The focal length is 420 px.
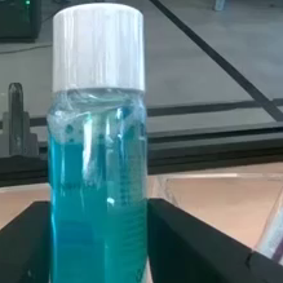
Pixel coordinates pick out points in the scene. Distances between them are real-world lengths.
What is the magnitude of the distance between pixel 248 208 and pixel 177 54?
8.335ft

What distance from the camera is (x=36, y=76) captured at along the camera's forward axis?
2.36 metres

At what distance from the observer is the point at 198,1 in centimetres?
368.1

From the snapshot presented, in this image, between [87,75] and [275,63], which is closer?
[87,75]

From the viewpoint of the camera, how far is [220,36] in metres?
3.05

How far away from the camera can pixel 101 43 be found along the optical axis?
93 millimetres

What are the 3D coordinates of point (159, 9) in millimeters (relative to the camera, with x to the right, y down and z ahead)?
(133, -1068, 3476)

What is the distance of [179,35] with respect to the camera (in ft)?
9.86

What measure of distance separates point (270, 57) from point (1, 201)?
9.065 ft

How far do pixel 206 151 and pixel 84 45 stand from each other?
198 mm

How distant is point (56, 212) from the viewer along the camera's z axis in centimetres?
9.2

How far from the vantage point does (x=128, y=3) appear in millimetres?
3521

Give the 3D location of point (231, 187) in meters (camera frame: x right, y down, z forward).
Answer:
(0.054, 0.029, 0.274)

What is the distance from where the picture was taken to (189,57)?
271.9 cm

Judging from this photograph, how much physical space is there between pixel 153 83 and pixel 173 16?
1.18 metres

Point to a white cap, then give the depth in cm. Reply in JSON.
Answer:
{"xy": [98, 49], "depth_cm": 9.3}

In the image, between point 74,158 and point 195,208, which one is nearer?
point 74,158

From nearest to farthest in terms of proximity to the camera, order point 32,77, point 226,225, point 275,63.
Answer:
point 226,225 → point 32,77 → point 275,63
